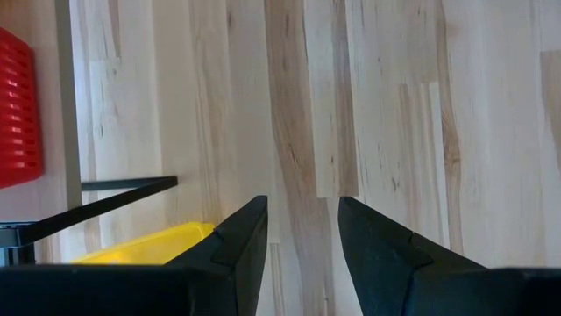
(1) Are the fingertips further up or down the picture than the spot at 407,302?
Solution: up
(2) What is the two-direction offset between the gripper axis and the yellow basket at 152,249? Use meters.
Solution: left: 0.164 meters / down: 0.158 meters
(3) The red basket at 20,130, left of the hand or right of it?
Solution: left
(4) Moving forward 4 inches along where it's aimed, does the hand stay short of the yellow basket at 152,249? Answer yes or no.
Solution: yes
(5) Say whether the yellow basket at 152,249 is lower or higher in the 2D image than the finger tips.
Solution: lower
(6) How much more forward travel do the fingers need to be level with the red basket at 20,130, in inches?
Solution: approx. 2.8 inches
